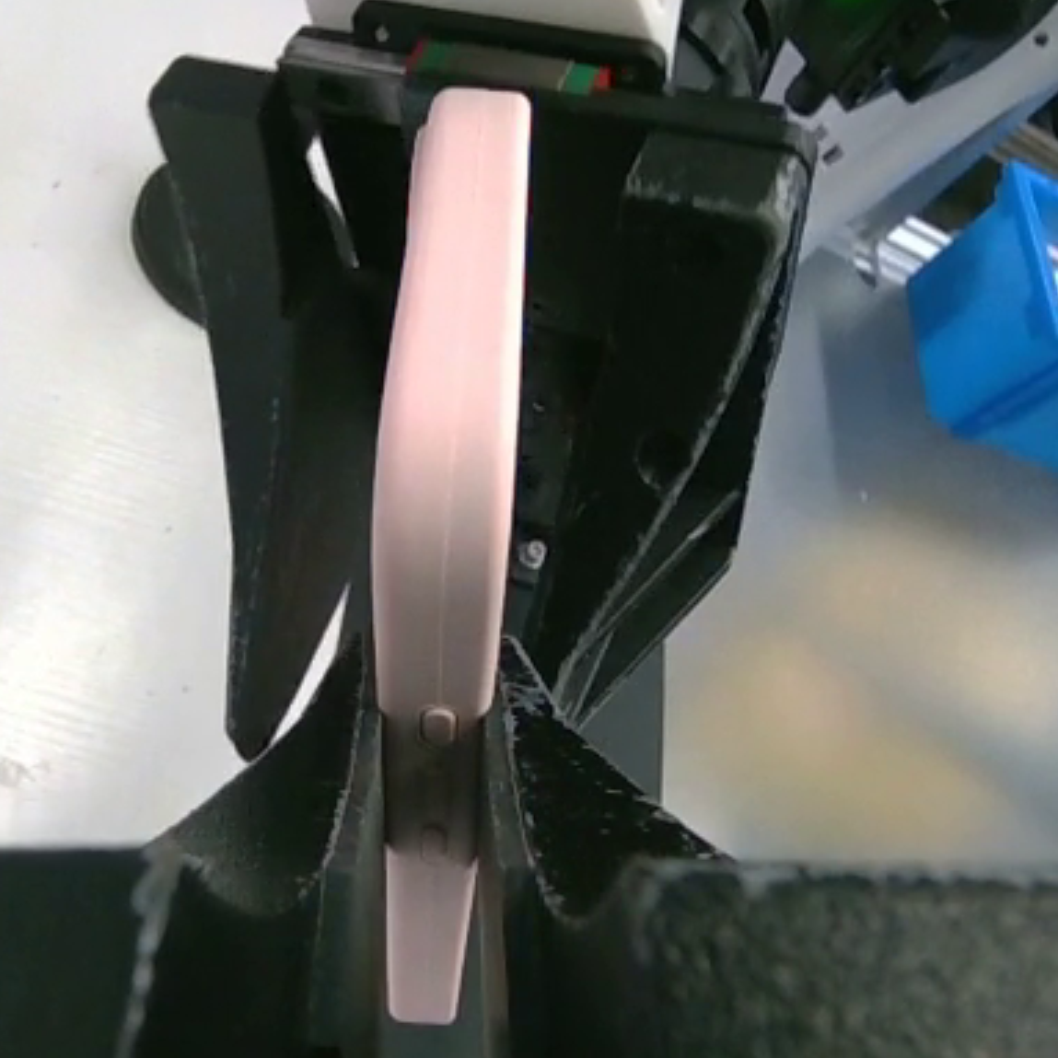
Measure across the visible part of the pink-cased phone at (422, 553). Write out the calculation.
Actual span ≈ 1.3 cm
Edges: (373, 551), (505, 559)
Apparent span = √((505 − 373)² + (559 − 551)²) = 132 px
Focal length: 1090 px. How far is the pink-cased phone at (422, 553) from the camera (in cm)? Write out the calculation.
Distance = focal length × actual span ÷ apparent span = 1090 × 1.3 ÷ 132 = 10.7 cm
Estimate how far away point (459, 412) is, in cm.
10.5
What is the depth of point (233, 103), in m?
0.162
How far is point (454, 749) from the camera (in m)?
0.118
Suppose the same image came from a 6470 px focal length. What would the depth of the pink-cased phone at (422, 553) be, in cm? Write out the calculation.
Distance = focal length × actual span ÷ apparent span = 6470 × 1.3 ÷ 132 = 63.7 cm
